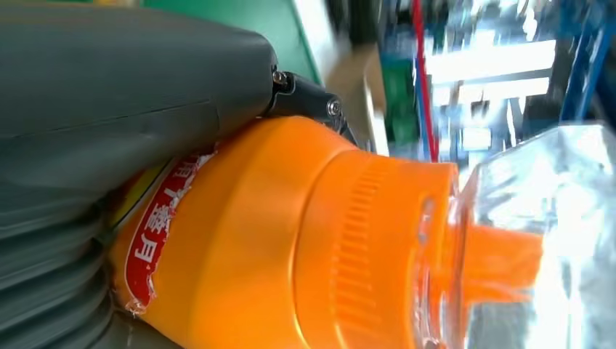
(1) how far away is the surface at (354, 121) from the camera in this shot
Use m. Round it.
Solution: 0.93
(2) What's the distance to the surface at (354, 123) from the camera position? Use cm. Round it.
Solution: 93
